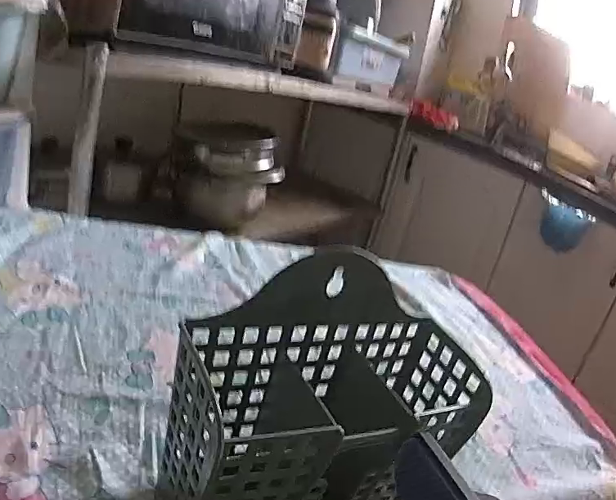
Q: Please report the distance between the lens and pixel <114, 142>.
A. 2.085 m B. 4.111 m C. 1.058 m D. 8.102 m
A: C
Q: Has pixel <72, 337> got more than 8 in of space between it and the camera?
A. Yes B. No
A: A
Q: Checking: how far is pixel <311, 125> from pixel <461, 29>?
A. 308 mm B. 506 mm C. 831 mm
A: C
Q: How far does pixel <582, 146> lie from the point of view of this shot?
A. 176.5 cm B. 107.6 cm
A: A
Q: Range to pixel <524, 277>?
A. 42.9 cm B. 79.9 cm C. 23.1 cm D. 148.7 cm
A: D
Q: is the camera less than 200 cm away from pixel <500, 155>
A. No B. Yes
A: B
